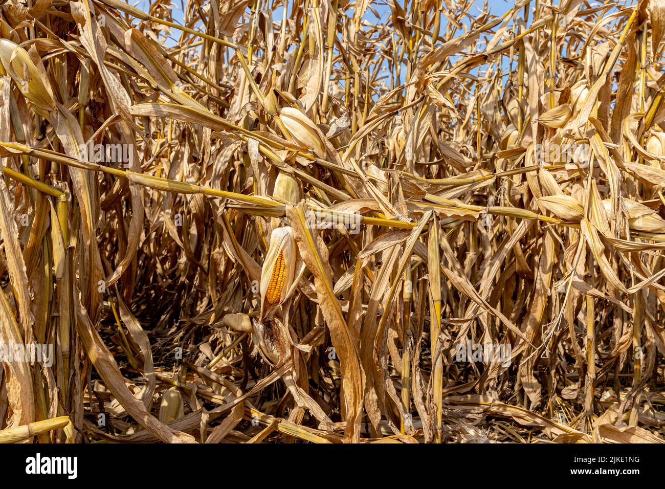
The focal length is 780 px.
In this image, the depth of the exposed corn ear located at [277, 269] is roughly 1.7m.
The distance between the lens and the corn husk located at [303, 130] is 1.9m.
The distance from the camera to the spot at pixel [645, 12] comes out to 2.0m.
